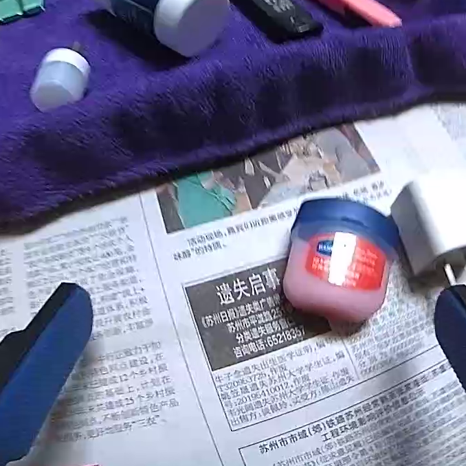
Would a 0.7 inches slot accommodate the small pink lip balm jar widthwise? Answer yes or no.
no

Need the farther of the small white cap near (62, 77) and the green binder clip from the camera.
I think the green binder clip.

